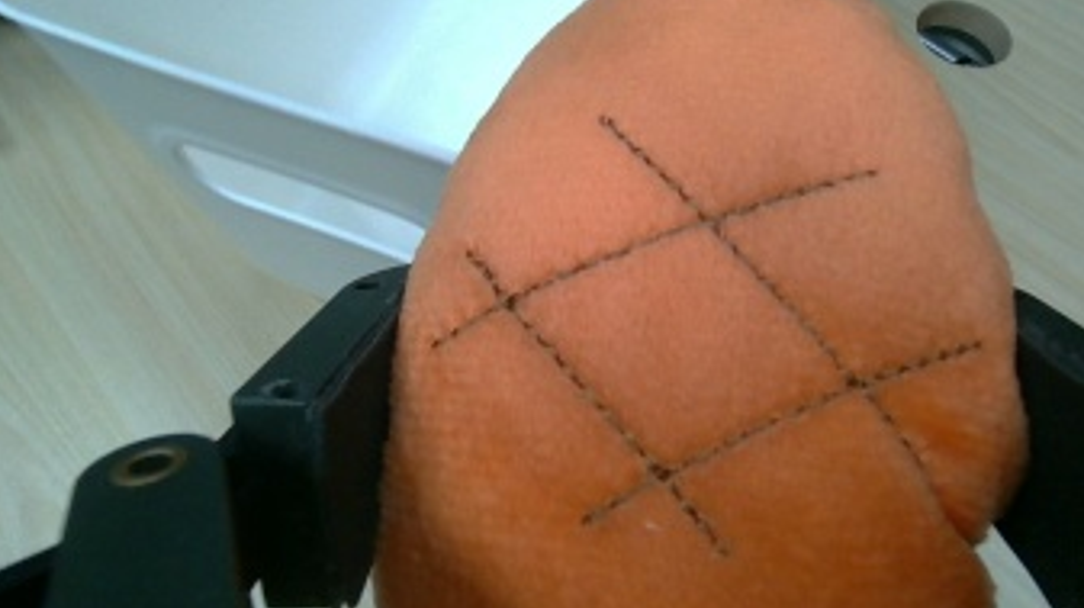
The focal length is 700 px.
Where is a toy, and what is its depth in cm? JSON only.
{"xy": [731, 352], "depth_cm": 6.6}
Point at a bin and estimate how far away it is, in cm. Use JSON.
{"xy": [168, 14], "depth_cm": 22.5}
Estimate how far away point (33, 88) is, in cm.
34.0
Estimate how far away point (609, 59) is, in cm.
7.6
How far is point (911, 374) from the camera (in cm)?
6.6
